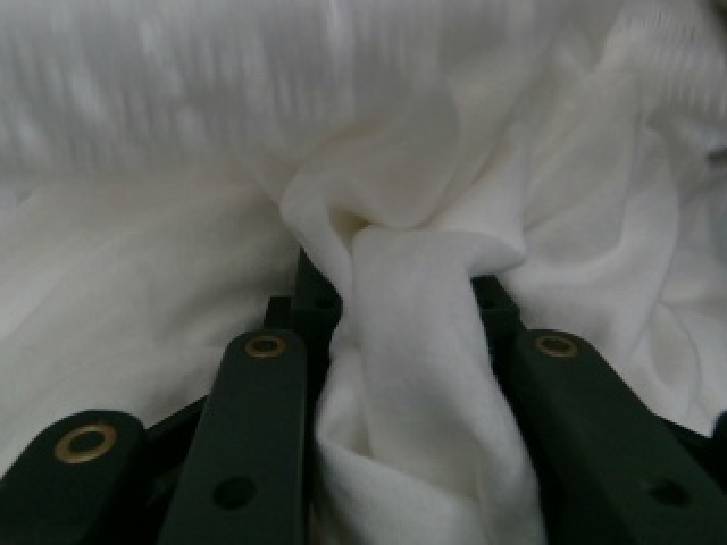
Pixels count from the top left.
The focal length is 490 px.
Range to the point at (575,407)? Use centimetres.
6.4 centimetres or so.

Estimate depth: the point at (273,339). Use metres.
Somewhere near 0.077 metres.

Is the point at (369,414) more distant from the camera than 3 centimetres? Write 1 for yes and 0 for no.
1

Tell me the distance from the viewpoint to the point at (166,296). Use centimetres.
About 10.6 centimetres.

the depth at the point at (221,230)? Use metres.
Approximately 0.110 metres.

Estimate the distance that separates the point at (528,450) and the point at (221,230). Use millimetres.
It comes to 76 millimetres.

